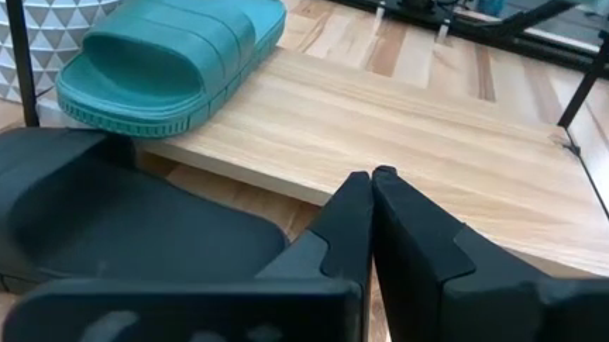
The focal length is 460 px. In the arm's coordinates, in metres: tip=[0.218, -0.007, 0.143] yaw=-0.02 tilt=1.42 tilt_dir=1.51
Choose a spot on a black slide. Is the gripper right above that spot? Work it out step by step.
Black slide: at (13, 210)
Going straight down, the gripper lands: below the picture
Offset right in the picture ≈ -0.134 m
Offset up in the picture ≈ 0.074 m
Picture right, in the arm's axes = (cos(yaw), sin(yaw)) = (cos(-0.02), sin(-0.02)) = (1.000, -0.020)
Picture up, in the arm's axes = (-sin(yaw), cos(yaw)) = (0.020, 1.000)
Move = offset right × picture right + offset up × picture up = -0.134 × (1.000, -0.020) + 0.074 × (0.020, 1.000) = (-0.133, 0.077) m
Goal = tip + move = (0.218, -0.007) + (-0.133, 0.077) = (0.085, 0.070) m
Length of the move = √((-0.133)² + 0.077²) = 0.154 m
Lined up (within 0.02 m)? 0.154 ≥ 0.02, so no
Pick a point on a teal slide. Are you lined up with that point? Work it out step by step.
Teal slide: at (175, 48)
Going straight down, the gripper lands: below the picture
Offset right in the picture ≈ -0.096 m
Offset up in the picture ≈ 0.193 m
Picture right, in the arm's axes = (cos(yaw), sin(yaw)) = (cos(-0.02), sin(-0.02)) = (1.000, -0.020)
Picture up, in the arm's axes = (-sin(yaw), cos(yaw)) = (0.020, 1.000)
Move = offset right × picture right + offset up × picture up = -0.096 × (1.000, -0.020) + 0.193 × (0.020, 1.000) = (-0.092, 0.195) m
Goal = tip + move = (0.218, -0.007) + (-0.092, 0.195) = (0.126, 0.188) m
Length of the move = √((-0.092)² + 0.195²) = 0.216 m
Lined up (within 0.02 m)? 0.216 ≥ 0.02, so no
